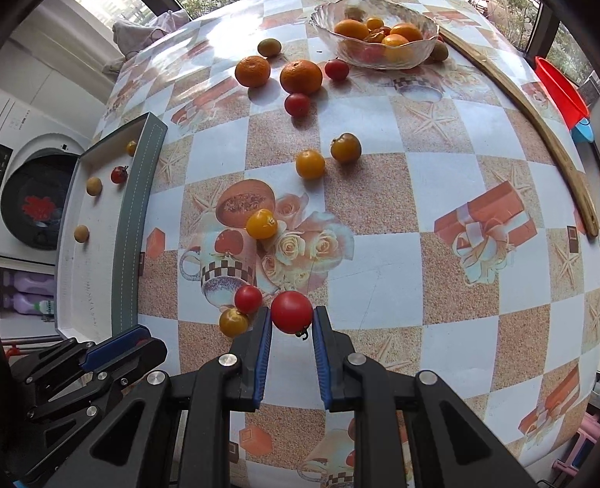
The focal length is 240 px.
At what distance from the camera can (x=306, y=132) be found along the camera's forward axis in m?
0.185

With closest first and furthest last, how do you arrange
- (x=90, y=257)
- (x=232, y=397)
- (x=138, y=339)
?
1. (x=232, y=397)
2. (x=138, y=339)
3. (x=90, y=257)

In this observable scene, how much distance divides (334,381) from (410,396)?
27 mm

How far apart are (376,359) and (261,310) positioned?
8.9 cm

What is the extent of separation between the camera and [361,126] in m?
0.175

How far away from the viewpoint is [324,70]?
19.6 centimetres

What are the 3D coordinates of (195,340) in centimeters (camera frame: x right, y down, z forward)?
(-8.8, 8.1, 17.6)

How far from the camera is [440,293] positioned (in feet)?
0.458

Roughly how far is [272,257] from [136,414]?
0.137m

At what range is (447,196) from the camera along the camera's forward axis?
14.9 centimetres

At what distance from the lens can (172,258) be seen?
0.643ft

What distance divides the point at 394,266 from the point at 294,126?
140 mm

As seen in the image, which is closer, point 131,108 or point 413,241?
point 413,241

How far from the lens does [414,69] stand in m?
0.173

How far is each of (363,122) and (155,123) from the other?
0.742 ft

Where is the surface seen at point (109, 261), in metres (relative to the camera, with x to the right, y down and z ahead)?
(-0.226, 0.018, 0.217)

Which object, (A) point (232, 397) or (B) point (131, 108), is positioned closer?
(A) point (232, 397)

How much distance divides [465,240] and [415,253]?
42 millimetres

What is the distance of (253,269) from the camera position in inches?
6.87

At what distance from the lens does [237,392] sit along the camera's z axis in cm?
6.4

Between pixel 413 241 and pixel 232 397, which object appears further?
pixel 413 241

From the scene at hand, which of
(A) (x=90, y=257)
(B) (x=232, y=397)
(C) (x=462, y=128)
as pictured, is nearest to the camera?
(B) (x=232, y=397)

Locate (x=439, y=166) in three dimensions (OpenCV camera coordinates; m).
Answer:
(0.107, -0.060, 0.154)
